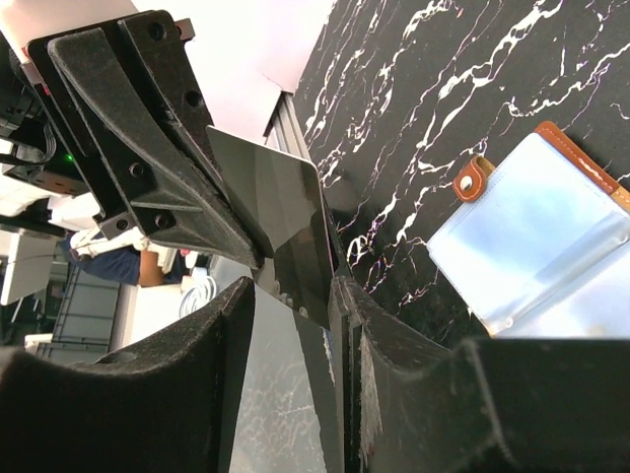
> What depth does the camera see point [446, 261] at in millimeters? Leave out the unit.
250
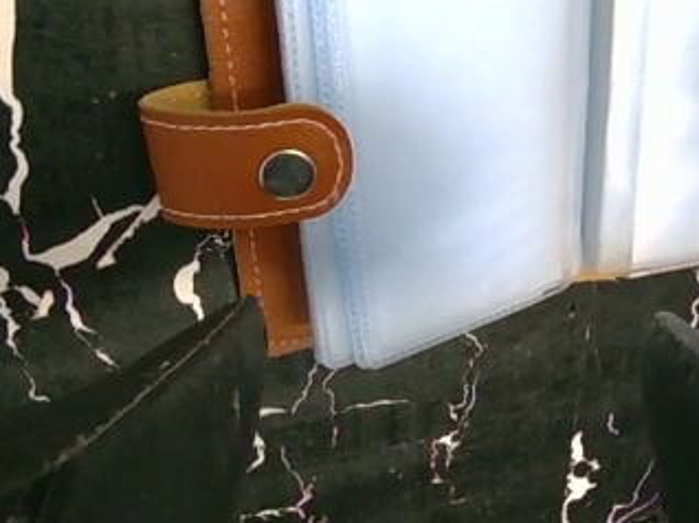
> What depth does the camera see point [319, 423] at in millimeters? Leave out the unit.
213
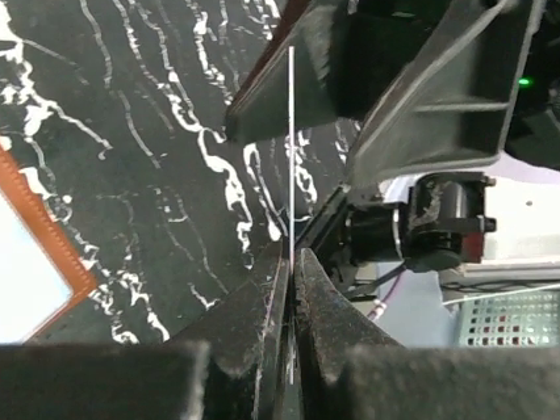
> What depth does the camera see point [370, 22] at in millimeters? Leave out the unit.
224
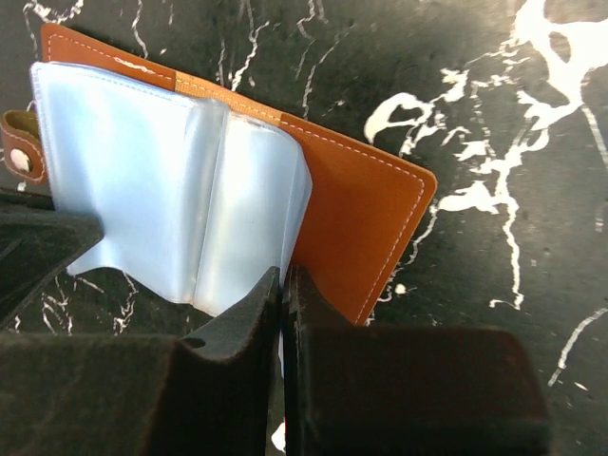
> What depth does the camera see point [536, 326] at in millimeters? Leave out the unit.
140
